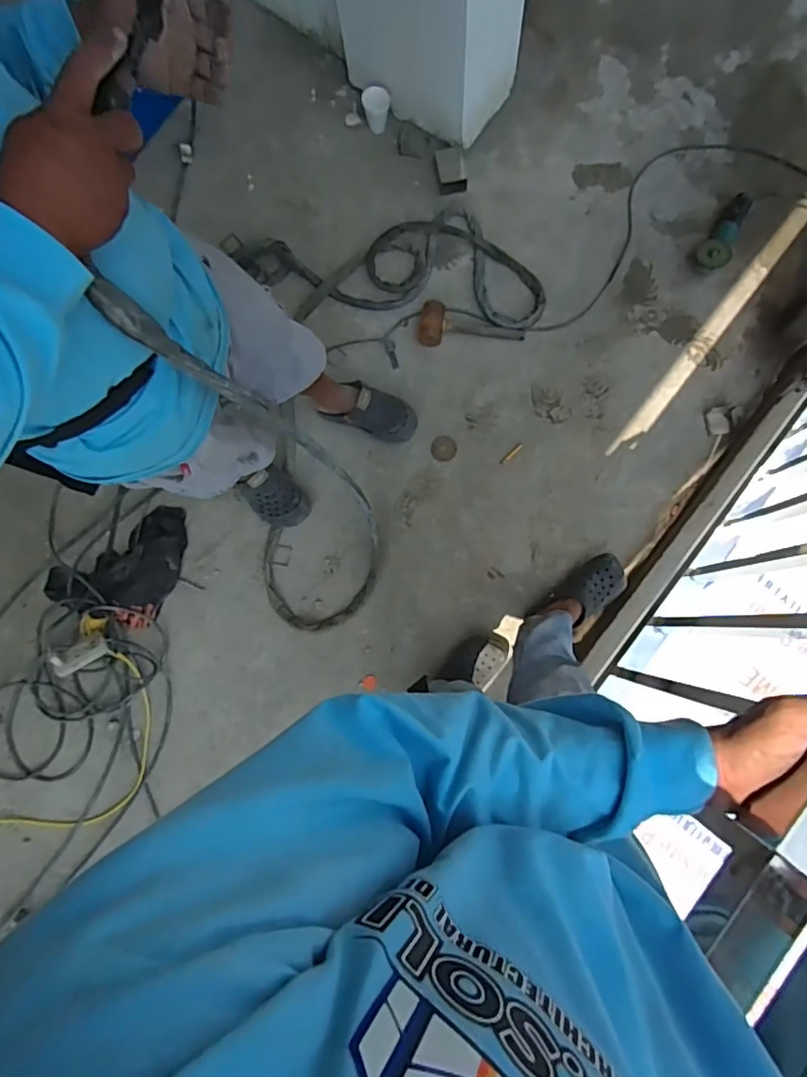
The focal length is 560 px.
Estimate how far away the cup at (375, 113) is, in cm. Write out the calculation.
Endpoints: (371, 85), (383, 132)
Physical span ≈ 13.9 cm
Apparent span = sqrt((383 - 371)^2 + (132 - 85)^2) = 49 px
Distance from the camera = focal length * physical span / apparent span = 560 * 13.9 / 49 = 158.9 cm
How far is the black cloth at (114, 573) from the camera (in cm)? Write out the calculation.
Endpoints: (45, 594), (186, 514)
Physical span ≈ 43.0 cm
Apparent span = sqrt((186 - 45)^2 + (594 - 514)^2) = 162 px
Distance from the camera = focal length * physical span / apparent span = 560 * 43.0 / 162 = 148.6 cm
